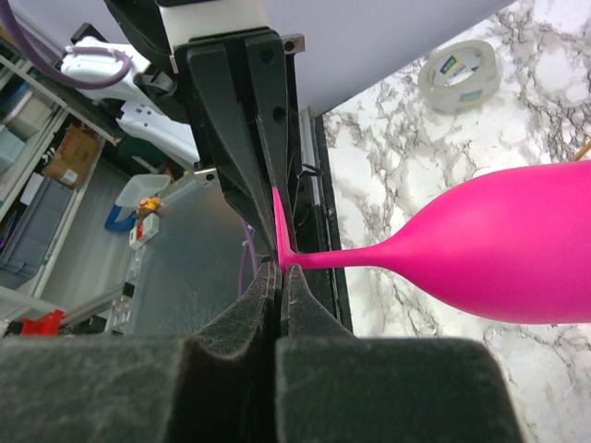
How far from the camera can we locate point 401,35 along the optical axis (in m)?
0.675

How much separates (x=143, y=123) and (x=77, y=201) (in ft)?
6.618

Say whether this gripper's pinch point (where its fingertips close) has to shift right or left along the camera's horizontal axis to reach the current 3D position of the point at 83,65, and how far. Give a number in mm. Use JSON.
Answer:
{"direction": "left", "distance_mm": 245}

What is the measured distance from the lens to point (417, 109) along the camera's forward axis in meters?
0.596

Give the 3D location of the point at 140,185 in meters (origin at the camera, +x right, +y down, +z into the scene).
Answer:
(-1.055, -0.256, 2.415)

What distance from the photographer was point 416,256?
16.7cm

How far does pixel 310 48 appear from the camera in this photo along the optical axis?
0.692 metres

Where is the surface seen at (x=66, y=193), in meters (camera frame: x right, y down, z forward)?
(-1.399, -0.186, 2.166)

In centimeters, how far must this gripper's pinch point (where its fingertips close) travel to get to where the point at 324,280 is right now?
39.2

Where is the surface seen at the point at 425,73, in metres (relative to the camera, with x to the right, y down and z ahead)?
(0.200, -0.237, 0.565)

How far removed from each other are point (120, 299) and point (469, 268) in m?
0.831

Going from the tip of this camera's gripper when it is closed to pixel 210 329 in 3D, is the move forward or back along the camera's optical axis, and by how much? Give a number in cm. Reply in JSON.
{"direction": "back", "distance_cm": 6.9}

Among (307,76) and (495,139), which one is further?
(307,76)

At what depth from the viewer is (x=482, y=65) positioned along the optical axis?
50.2 cm

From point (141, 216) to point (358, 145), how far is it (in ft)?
2.073

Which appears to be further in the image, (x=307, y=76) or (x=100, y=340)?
(x=307, y=76)

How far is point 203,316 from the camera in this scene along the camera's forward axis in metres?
0.647

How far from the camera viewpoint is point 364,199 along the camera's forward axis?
56.7cm

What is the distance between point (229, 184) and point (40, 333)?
92.6 centimetres

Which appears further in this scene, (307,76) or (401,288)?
(307,76)

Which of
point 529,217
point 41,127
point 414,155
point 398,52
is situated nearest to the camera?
point 529,217

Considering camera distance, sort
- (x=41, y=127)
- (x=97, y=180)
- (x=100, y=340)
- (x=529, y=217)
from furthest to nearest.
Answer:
(x=97, y=180), (x=41, y=127), (x=529, y=217), (x=100, y=340)

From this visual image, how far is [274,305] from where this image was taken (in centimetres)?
10.0

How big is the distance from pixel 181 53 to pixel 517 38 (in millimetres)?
569

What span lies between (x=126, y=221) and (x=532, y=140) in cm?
276.1

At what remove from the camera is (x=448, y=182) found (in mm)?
492

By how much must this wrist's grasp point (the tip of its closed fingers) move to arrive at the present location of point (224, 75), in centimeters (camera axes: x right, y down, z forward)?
(-3.4, -10.0, 4.7)
